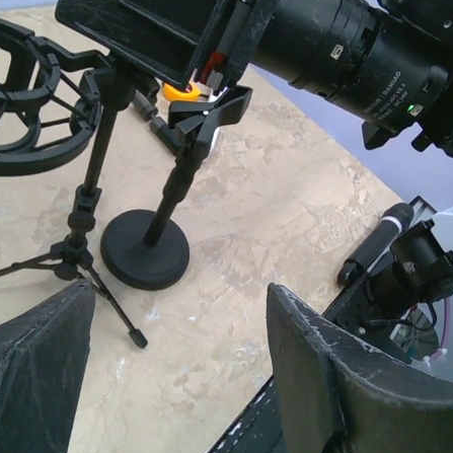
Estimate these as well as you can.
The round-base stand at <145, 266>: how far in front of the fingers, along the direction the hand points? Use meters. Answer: 0.22 metres
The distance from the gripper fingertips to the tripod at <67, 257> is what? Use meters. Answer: 0.32 metres
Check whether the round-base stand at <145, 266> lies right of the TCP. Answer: no
